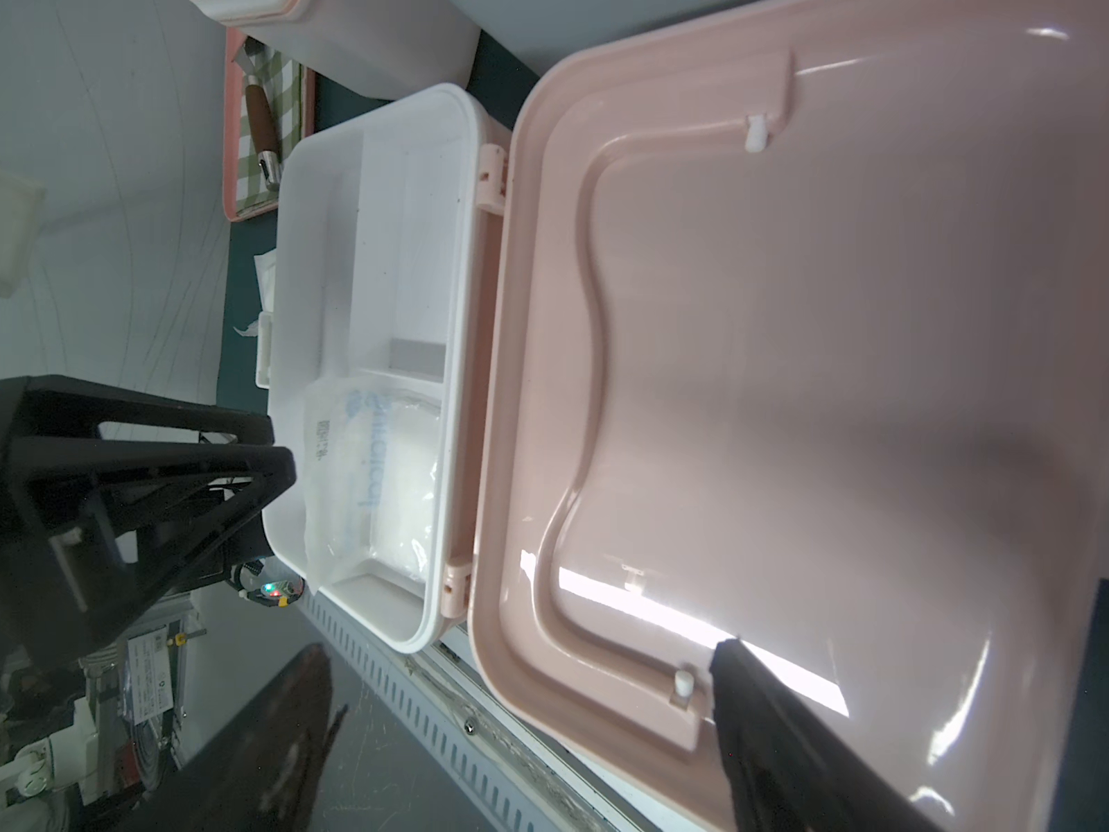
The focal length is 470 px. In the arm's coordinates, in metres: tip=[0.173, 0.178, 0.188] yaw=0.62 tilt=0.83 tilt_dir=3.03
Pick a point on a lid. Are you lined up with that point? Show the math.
Lid: pixel (834, 220)
Going straight down, the gripper lands at: (673, 576)
Error right in the image ≈ 0.050 m
Error up in the image ≈ 0.104 m
Image right, in the arm's axes = (cos(yaw), sin(yaw)) = (cos(0.62), sin(0.62)) = (0.814, 0.581)
Image up, in the arm's axes = (-sin(yaw), cos(yaw)) = (-0.581, 0.814)
Move = error right * image right + error up * image up = 0.050 * (0.814, 0.581) + 0.104 * (-0.581, 0.814) = (-0.020, 0.114) m
Target = tip + move = (0.173, 0.178) + (-0.020, 0.114) = (0.153, 0.292) m
Length of the move = sqrt((-0.020)^2 + 0.114^2) = 0.116 m
Lined up (within 0.02 m)? 0.116 >= 0.02, so no
